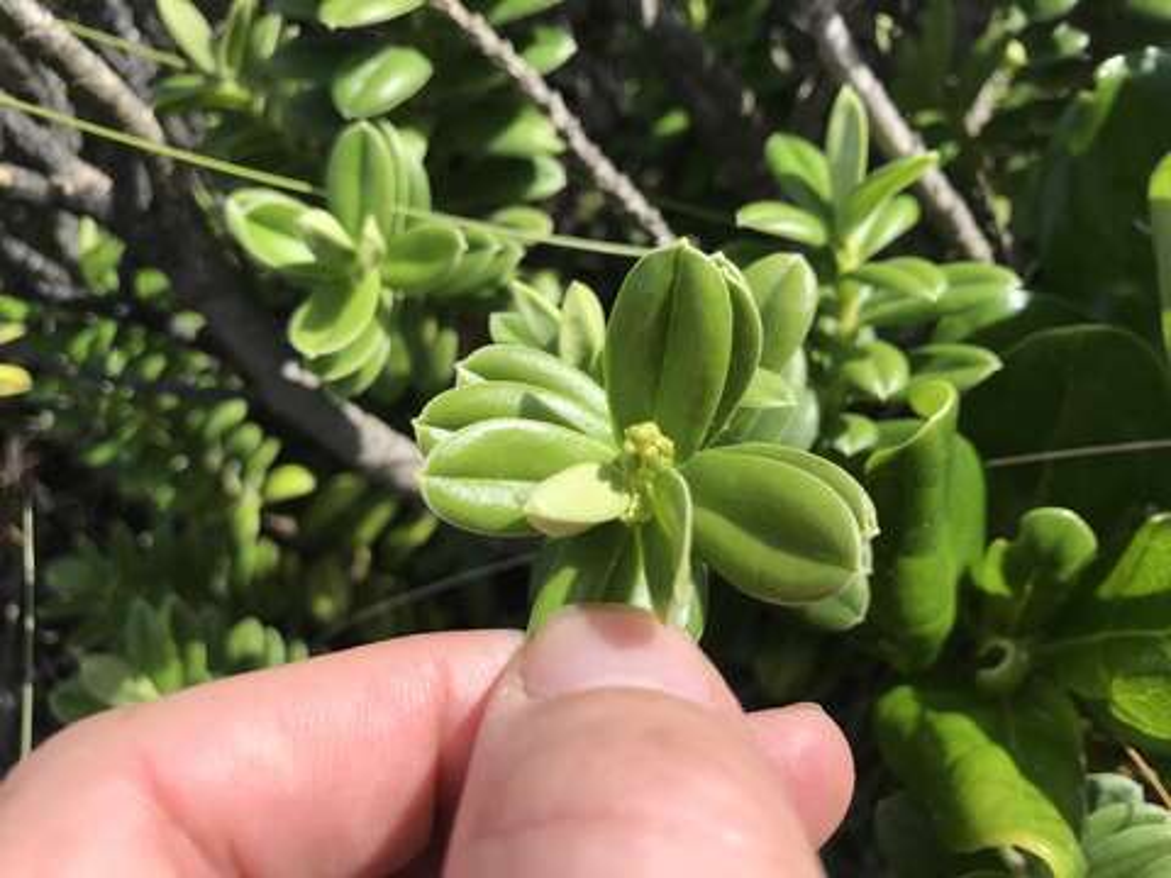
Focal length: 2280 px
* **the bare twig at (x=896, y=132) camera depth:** 11.8 in
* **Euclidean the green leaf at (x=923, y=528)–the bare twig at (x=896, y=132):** 2.6 in
